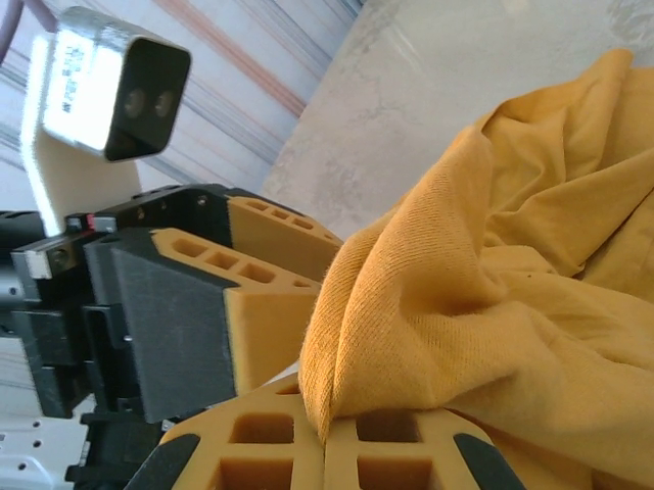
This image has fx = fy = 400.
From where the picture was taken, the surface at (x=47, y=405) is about 132 mm away.
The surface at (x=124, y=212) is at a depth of 141 mm.
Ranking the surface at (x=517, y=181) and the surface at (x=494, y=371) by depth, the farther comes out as the surface at (x=517, y=181).
